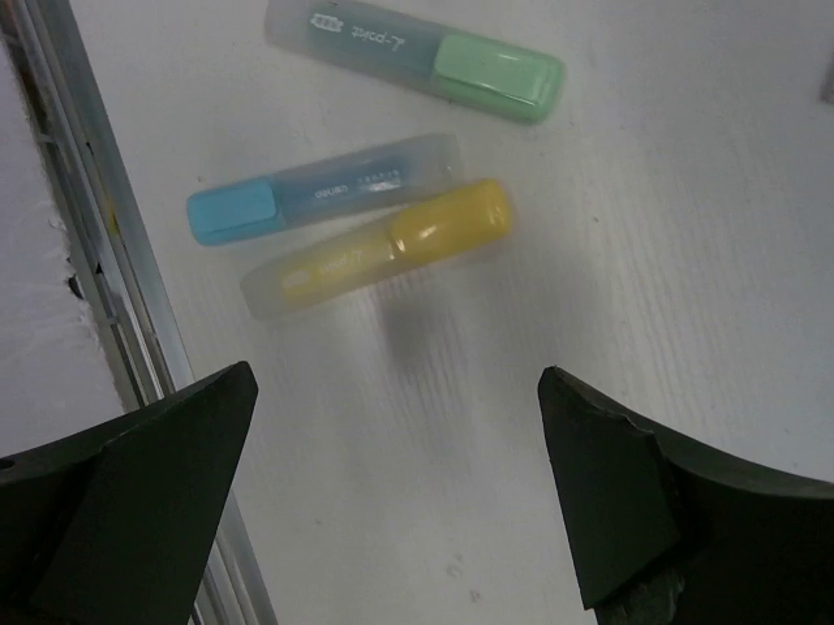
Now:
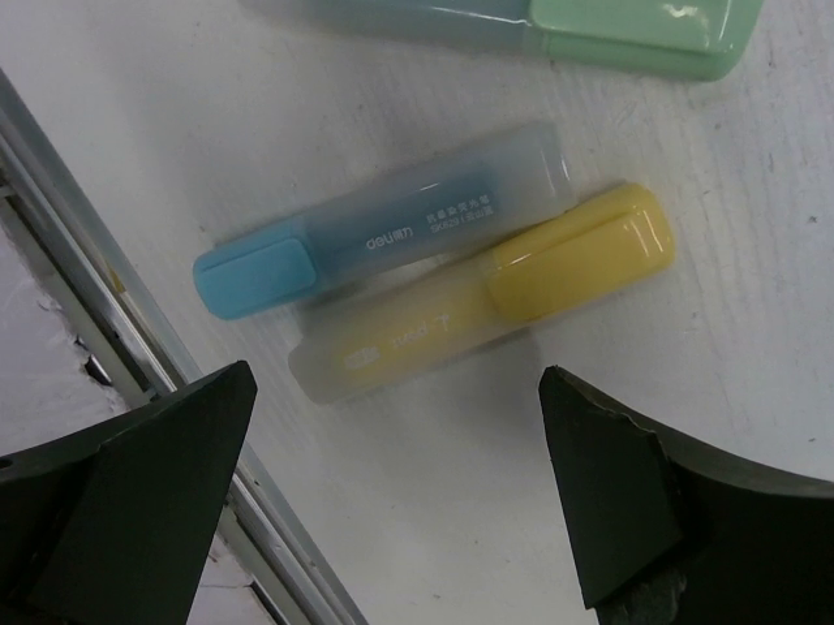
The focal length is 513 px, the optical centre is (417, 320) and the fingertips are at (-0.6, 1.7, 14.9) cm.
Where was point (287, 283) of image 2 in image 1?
[254, 214]
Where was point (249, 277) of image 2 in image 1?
[228, 208]
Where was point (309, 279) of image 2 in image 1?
[271, 213]
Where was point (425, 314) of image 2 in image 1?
[346, 248]
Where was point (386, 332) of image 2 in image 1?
[316, 260]
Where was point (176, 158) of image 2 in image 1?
[194, 126]
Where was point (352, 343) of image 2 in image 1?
[290, 268]
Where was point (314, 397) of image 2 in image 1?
[254, 313]
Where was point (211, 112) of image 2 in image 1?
[228, 100]
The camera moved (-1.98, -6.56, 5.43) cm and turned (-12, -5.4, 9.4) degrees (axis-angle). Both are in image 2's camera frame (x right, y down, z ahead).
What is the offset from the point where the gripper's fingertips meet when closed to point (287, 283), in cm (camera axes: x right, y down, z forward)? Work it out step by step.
Match in image 1: (254, 214)
Lens distortion: small
Corrected for the turn = (254, 214) rotated by (12, 5.4, -9.4) degrees = (273, 126)
Parallax in y = 126 - 283 = -157 px
Pixels from centre = 126 - 320 = -194 px
Depth = (focal length * move down - pixels from centre * move ahead) / parallax = (513 * (-6.56) - (-194) * 5.43) / (-157) = (-3365.28 - (-1053.42)) / (-157) = -2311.86 / (-157) = 14.7 cm
Right of the camera = (x - centre x) * depth / focal length = (287 - 417) * 14.7 / 513 = -3.7 cm
Down from the camera = (y - centre y) * depth / focal length = (283 - 320) * 14.7 / 513 = -1.1 cm
From the fingertips = (right, down, depth) - fingertips = (-3.7, -1.1, 14.7) - (-0.6, 1.7, 14.9) = (-3.1, -2.8, -0.2) cm
Would closing now pinch that exact spot? no
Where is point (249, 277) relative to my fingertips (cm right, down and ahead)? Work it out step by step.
Match in image 1: (228, 208)
Lens distortion: small
Corrected for the turn = (228, 208) rotated by (12, 5.4, -9.4) degrees = (246, 125)
Parallax in y = 125 - 277 = -152 px
Pixels from centre = 125 - 320 = -195 px
Depth = (focal length * move down - pixels from centre * move ahead) / parallax = (513 * (-6.56) - (-195) * 5.43) / (-152) = (-3365.28 - (-1058.85)) / (-152) = -2306.43 / (-152) = 15.2 cm
Right of the camera = (x - centre x) * depth / focal length = (249 - 417) * 15.2 / 513 = -5.0 cm
Down from the camera = (y - centre y) * depth / focal length = (277 - 320) * 15.2 / 513 = -1.3 cm
From the fingertips = (right, down, depth) - fingertips = (-5.0, -1.3, 15.2) - (-0.6, 1.7, 14.9) = (-4.4, -3.0, 0.3) cm
Would closing now pinch that exact spot? no
